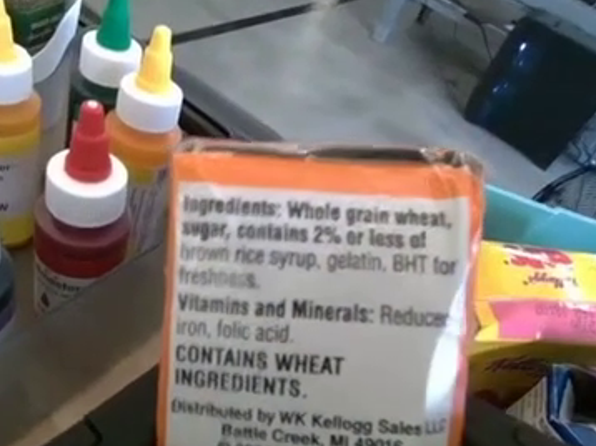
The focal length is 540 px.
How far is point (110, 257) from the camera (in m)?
0.195
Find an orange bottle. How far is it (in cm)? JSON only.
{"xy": [145, 118], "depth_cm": 22.7}
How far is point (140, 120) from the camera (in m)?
0.228
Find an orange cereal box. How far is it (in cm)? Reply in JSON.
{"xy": [327, 237], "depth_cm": 6.6}
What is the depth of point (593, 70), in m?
2.159
